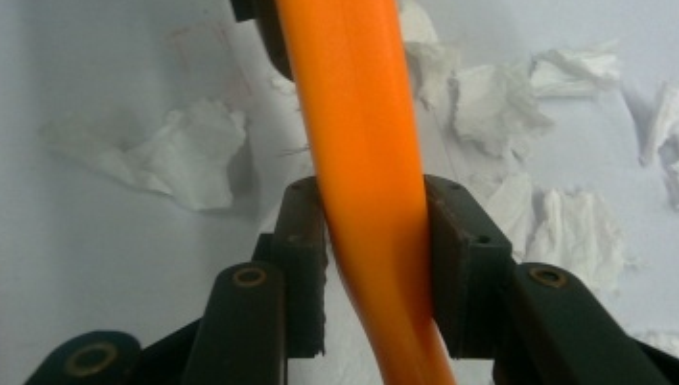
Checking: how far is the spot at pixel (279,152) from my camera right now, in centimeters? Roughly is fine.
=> The camera sees the spot at pixel (279,152) at a depth of 19 centimeters.
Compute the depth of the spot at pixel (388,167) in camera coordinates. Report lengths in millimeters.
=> The spot at pixel (388,167) is at a depth of 84 millimeters.
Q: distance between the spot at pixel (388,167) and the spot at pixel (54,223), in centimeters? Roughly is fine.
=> The Euclidean distance from the spot at pixel (388,167) to the spot at pixel (54,223) measures 15 centimeters.
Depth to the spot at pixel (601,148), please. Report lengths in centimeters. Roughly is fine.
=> From the viewpoint of this photo, the spot at pixel (601,148) is 22 centimeters away.
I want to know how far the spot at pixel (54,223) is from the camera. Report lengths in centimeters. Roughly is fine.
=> The spot at pixel (54,223) has a depth from the camera of 16 centimeters.
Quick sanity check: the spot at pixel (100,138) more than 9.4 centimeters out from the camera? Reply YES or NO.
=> YES.
